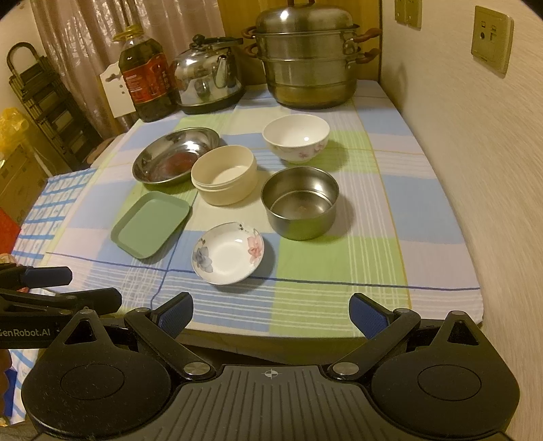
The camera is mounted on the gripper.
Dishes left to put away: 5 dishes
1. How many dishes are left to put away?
There are 5 dishes left to put away.
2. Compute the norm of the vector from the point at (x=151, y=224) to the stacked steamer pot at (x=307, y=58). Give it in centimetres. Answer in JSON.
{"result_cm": 50.4}
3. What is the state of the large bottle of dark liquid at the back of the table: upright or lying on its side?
Standing upright
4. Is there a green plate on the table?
Yes, there is a green plate on the table.
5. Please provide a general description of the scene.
A table covered with a pastel checked cloth holds several bowls and plates in white, cream, green and grey. A kettle, a large bottle of dark liquid and a tall metal pot stand towards the back. Black gripper parts are visible along the lower edge of the view.
